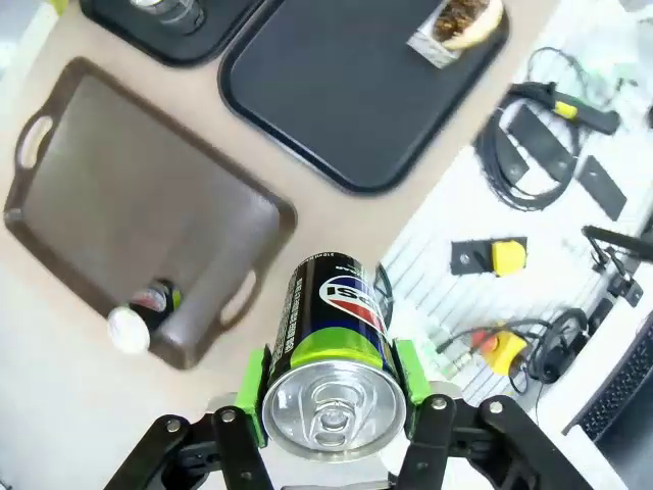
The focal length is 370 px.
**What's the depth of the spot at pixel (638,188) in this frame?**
about 60.7 cm

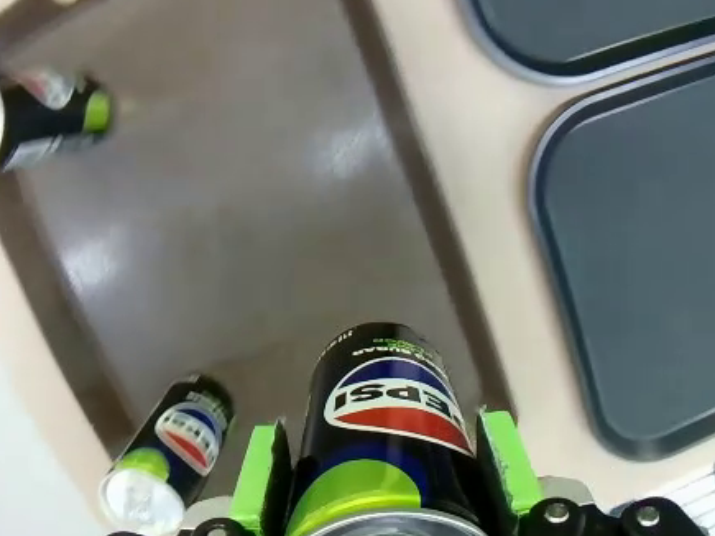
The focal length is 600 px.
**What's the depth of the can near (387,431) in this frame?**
about 13.2 cm

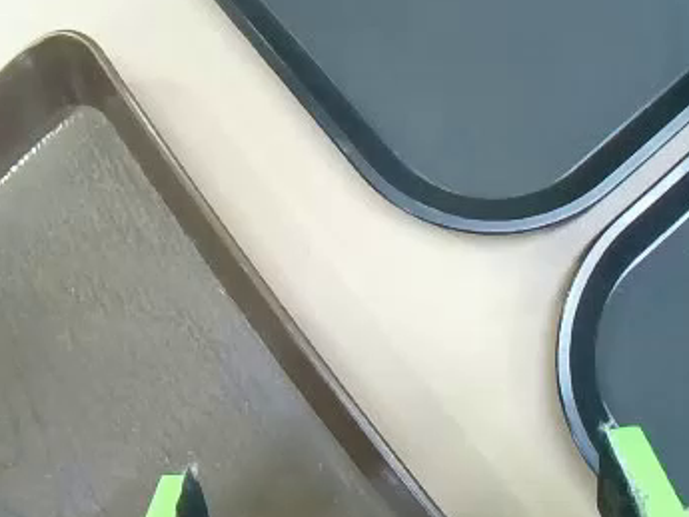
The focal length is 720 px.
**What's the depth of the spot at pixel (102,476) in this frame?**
about 26.0 cm

